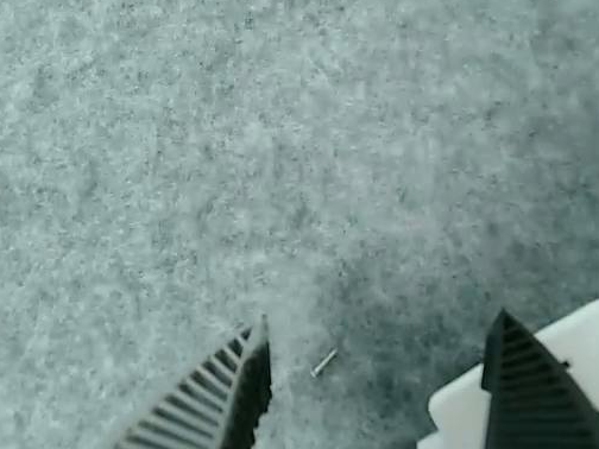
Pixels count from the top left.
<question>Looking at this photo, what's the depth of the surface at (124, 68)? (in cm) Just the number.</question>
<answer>19.9</answer>
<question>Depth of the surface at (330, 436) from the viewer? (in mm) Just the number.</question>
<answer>145</answer>
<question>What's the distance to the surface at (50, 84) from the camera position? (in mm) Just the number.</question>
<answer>207</answer>
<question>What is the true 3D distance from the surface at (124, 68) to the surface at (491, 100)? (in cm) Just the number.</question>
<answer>12.8</answer>
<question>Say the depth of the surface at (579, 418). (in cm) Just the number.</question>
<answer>8.5</answer>
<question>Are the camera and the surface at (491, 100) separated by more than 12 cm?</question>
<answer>yes</answer>
